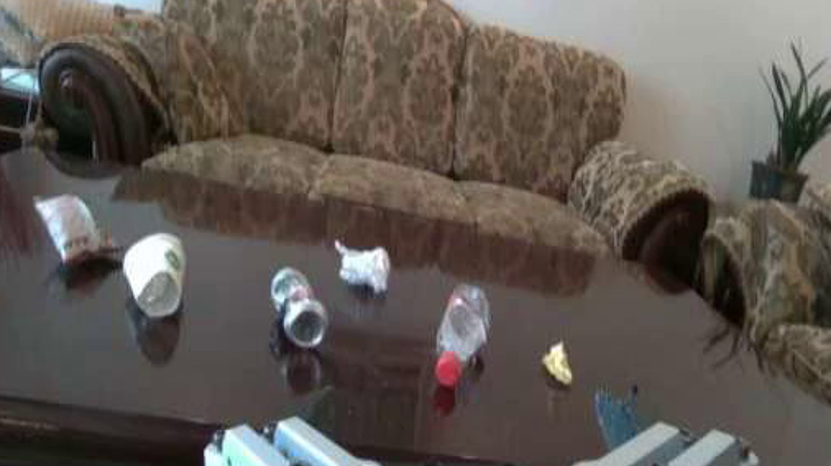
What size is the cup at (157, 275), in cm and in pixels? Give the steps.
Real span ≈ 8.1 cm
Edge pixels: (125, 275), (183, 275)
Span in pixels = 183 − 125 = 58 px
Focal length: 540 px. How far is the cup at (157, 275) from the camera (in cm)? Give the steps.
Distance = focal length × real span / span in pixels = 540 × 8.1 / 58 = 75.4 cm
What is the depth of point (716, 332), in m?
1.194
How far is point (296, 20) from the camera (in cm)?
229.9
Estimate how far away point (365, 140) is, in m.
2.353
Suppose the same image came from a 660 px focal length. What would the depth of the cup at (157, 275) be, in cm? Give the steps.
Distance = focal length × real span / span in pixels = 660 × 8.1 / 58 = 92.2 cm
